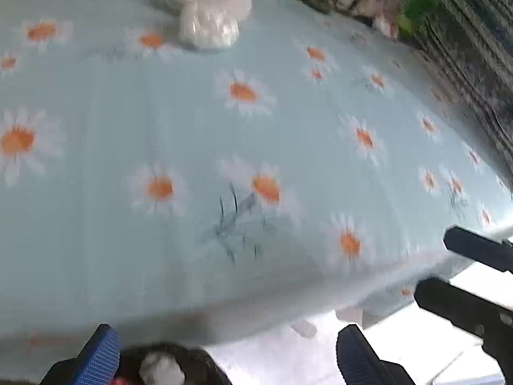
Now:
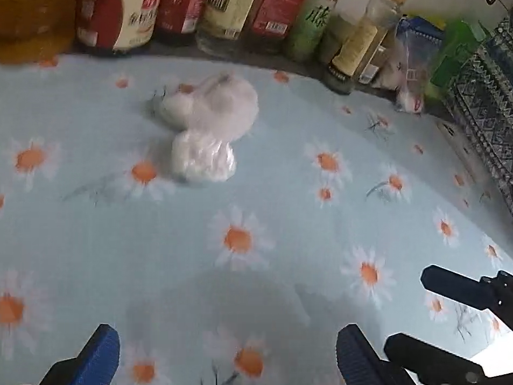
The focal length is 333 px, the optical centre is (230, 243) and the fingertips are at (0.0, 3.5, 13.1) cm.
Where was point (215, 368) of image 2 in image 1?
[233, 189]
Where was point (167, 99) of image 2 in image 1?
out of view
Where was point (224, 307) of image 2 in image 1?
[236, 142]
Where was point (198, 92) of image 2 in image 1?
out of view
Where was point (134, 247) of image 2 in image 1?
[146, 91]
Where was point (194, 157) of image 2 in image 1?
[202, 23]
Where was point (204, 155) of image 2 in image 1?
[211, 21]
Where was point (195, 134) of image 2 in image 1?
[201, 6]
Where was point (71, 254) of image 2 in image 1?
[84, 95]
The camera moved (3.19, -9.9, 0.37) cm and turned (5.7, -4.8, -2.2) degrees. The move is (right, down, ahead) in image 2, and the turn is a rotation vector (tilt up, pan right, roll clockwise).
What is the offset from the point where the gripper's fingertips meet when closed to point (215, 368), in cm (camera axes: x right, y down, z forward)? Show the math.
Same point in image 1: (233, 189)
Lens distortion: small
Without the rotation = (233, 189) rotated by (-5.7, 4.8, 2.2) degrees = (262, 223)
Disparity in y = 223 − 368 = -145 px
Pixels from centre = 223 − 243 = -20 px
Depth = (focal length × move down − pixels from centre × move ahead) ÷ disparity = (333 × (-9.9) − (-20) × 0.37) ÷ (-145) = (-3296.7 − (-7.4)) ÷ (-145) = -3289.3 ÷ (-145) = 22.7 cm
Right of the camera ≈ -1.1 cm
Down from the camera ≈ 8.9 cm
From the fingertips = (right, down, depth) − fingertips = (-1.1, 8.9, 22.7) − (0.0, 3.5, 13.1) = (-1.1, 5.4, 9.6) cm
Between the fingers? no
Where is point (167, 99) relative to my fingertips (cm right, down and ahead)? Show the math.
Same point in image 1: out of view, so can't triangulate
Depth by eye ≈ 29.0 cm
Right of the camera ≈ -6.0 cm
Down from the camera ≈ -13.6 cm
From the fingertips = (right, down, depth) − fingertips = (-6.0, -13.6, 29.0) − (0.0, 3.5, 13.1) = (-6.0, -17.1, 15.9) cm
Between the fingers? no
